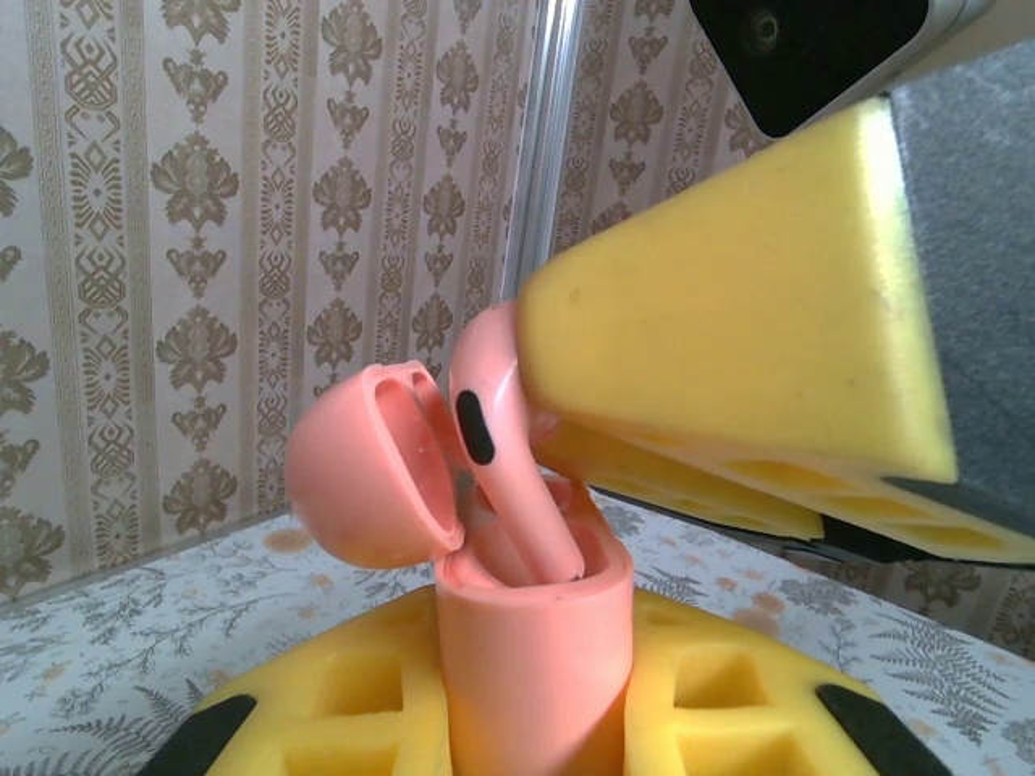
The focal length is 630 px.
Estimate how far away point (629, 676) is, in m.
0.064
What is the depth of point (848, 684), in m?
0.062
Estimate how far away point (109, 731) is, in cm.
35.1
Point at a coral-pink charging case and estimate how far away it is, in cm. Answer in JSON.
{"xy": [375, 456], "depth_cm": 5.6}
